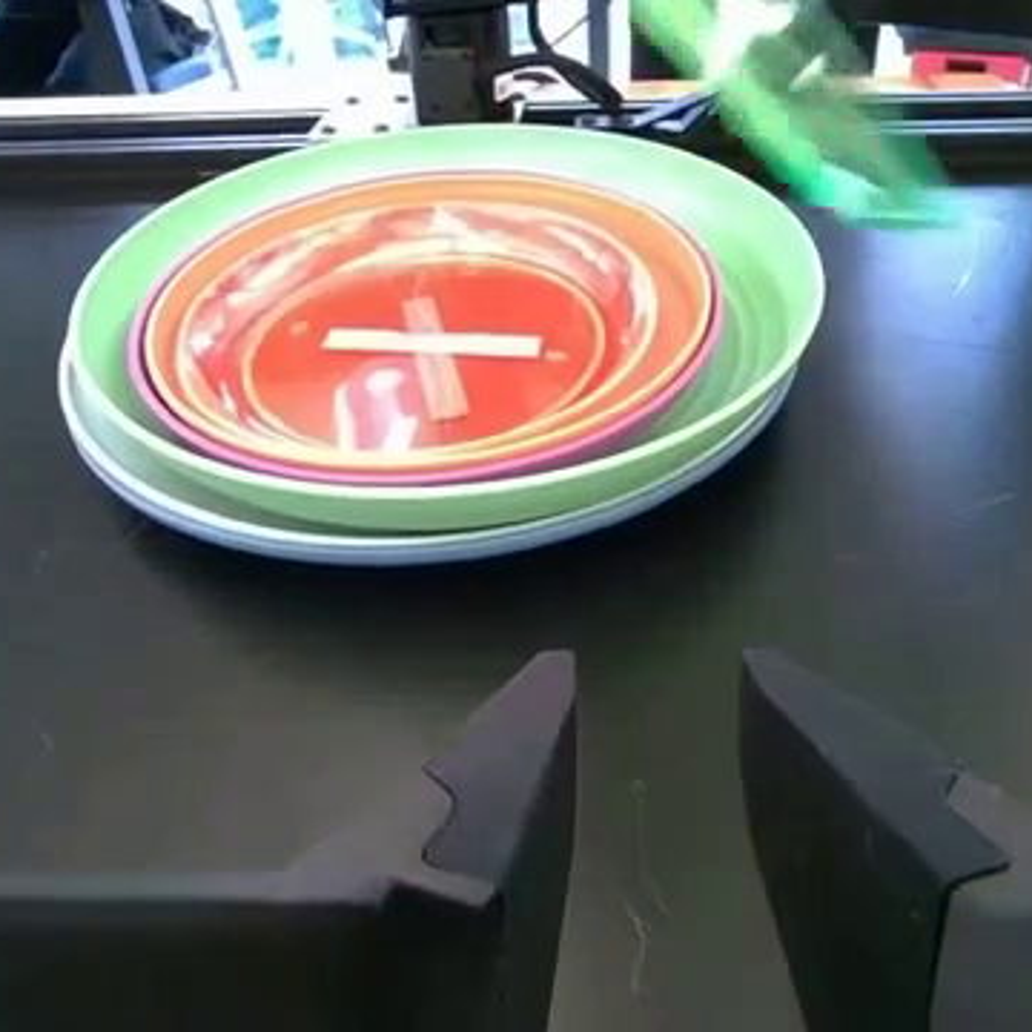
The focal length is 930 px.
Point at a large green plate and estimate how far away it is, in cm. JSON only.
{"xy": [758, 302], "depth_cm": 33.5}
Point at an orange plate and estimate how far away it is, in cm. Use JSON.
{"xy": [431, 316], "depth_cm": 35.7}
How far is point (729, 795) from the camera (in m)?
0.22
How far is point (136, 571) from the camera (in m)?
0.29
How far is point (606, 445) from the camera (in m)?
0.27
